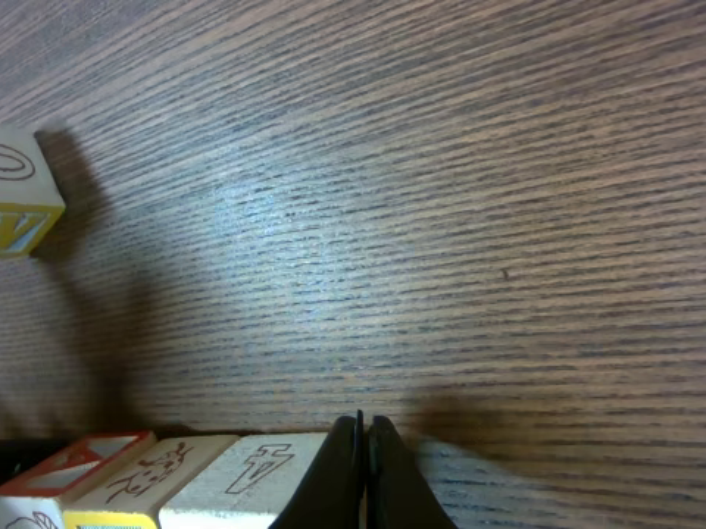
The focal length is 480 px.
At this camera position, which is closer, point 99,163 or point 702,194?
point 702,194

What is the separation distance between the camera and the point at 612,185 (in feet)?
0.28

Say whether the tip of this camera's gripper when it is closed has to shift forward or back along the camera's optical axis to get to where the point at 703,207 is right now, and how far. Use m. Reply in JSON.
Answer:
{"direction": "back", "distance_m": 0.017}

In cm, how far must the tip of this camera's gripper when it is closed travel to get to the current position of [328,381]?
2.1

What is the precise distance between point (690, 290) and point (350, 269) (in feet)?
0.21

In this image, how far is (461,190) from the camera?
96 mm

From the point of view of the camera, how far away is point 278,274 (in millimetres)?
118

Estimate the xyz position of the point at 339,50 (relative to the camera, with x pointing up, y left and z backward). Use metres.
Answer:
(0.048, 0.003, -0.106)

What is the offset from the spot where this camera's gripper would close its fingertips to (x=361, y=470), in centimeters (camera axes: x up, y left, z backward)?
(0.0, 0.0, 1.5)

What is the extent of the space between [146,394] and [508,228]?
0.11 metres

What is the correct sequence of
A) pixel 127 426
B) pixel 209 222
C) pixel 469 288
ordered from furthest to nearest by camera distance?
pixel 127 426 > pixel 209 222 > pixel 469 288

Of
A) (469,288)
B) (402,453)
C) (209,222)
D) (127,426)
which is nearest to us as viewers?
(402,453)

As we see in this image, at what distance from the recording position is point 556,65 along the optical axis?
0.09 meters

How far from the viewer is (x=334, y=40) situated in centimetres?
10.7

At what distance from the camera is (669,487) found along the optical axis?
8.3cm

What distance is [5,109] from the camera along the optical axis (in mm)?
165

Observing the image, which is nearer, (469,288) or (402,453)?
(402,453)

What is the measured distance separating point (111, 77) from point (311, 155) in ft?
0.24

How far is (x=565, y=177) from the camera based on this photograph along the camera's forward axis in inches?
3.44

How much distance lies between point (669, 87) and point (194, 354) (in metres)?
0.12

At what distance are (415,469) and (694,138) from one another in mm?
71

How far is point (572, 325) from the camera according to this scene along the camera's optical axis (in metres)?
0.09

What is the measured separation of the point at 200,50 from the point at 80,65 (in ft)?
0.16

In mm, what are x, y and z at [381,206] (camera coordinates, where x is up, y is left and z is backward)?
(13, -6, -104)

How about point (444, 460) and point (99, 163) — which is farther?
point (99, 163)

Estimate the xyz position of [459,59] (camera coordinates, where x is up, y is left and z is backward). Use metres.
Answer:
(0.041, -0.021, -0.094)

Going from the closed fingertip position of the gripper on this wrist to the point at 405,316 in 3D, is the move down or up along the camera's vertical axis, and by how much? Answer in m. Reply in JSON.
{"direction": "up", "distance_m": 0.023}
